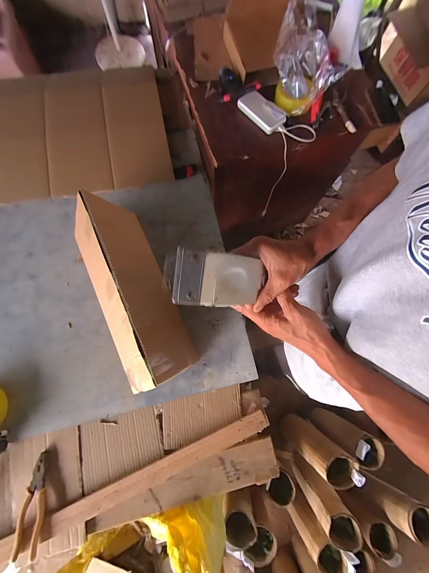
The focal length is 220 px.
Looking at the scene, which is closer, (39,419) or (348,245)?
(348,245)

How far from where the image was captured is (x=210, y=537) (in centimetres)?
58.7

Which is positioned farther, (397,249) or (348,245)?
(348,245)

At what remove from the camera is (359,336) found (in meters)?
0.280

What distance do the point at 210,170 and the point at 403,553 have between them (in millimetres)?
2078

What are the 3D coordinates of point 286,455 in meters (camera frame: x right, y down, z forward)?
(0.408, 0.951, 1.253)

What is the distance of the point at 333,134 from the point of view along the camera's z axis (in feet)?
2.449

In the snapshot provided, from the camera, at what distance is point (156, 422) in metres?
0.568

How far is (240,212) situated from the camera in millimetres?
1045

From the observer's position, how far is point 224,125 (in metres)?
0.766

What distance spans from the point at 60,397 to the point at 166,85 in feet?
4.009

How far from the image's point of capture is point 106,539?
0.533 meters

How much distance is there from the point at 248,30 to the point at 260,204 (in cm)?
63.3

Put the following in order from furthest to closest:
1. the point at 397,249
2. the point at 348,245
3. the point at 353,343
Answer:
the point at 348,245 → the point at 353,343 → the point at 397,249

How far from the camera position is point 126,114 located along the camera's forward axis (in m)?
0.975

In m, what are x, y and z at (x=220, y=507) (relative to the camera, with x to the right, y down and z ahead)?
(0.017, 0.666, 0.672)

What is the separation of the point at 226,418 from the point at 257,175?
809 millimetres

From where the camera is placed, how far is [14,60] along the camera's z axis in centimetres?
156.9

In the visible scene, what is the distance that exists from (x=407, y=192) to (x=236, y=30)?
106.5 cm

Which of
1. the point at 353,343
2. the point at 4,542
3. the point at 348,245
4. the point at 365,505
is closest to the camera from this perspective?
the point at 353,343

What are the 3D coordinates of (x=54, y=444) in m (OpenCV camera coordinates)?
(-0.391, 0.384, 0.543)

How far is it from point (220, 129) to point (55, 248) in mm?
670

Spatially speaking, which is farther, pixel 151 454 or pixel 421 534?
pixel 421 534
